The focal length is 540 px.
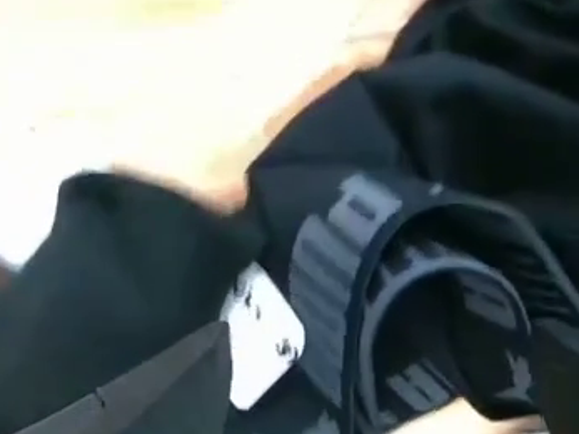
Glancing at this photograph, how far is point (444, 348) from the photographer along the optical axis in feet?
0.585

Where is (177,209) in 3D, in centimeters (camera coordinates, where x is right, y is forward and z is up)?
(-3.2, 16.4, 0.2)

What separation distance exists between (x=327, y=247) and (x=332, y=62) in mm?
84

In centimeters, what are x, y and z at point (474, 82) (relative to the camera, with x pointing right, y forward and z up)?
(5.8, 16.6, 4.2)

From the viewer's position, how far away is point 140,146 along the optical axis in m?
0.201

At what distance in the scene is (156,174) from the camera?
205 mm

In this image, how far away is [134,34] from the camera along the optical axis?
0.190m

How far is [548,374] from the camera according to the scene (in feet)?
0.305

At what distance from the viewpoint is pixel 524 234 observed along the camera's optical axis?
0.496ft

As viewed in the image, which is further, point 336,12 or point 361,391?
point 336,12

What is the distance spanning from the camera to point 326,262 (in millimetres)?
151

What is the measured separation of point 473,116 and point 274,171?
65 mm

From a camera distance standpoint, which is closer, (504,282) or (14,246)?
(504,282)

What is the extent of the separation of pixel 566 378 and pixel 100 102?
0.168m

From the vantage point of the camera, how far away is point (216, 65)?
0.197 m

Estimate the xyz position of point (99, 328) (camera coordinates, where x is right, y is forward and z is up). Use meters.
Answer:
(-0.055, 0.163, -0.033)

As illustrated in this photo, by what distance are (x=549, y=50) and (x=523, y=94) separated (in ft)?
0.085

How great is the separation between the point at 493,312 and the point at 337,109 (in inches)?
3.18

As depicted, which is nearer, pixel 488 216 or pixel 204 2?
pixel 488 216

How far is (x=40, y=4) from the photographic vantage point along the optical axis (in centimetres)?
18.3

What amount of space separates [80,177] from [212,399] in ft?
0.339
